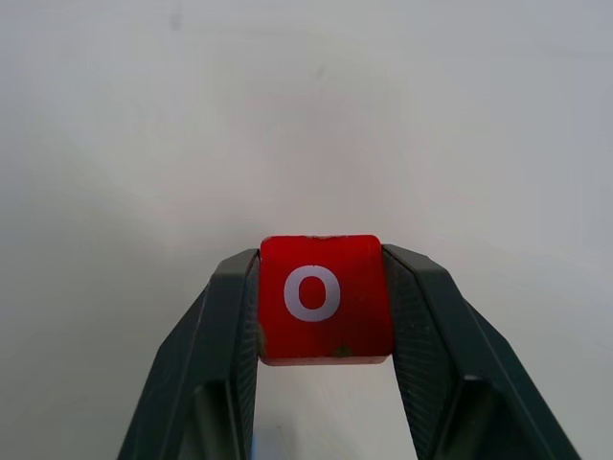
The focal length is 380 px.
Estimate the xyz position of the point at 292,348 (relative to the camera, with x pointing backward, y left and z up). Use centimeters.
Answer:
(-8.6, 0.2, -2.7)

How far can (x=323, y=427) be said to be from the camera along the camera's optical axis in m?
0.102

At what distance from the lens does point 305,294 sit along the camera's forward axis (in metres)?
0.091

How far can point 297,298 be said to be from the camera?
9.1 cm

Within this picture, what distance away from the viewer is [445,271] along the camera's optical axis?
76 millimetres

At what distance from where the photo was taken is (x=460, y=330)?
0.063 meters

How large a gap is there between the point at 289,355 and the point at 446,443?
3.6 centimetres

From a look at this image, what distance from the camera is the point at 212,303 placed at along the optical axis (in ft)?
0.227

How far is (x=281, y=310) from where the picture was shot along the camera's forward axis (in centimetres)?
9.0

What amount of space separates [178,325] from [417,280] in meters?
0.045

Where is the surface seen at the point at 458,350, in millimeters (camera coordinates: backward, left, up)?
(-60, -25, -19)

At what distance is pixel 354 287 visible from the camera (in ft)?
0.301

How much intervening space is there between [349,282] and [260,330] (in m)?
0.024

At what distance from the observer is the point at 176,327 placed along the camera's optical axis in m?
0.066

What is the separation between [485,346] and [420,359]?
0.041 feet

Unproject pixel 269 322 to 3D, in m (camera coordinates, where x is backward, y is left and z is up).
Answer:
(-0.089, 0.007, -0.022)
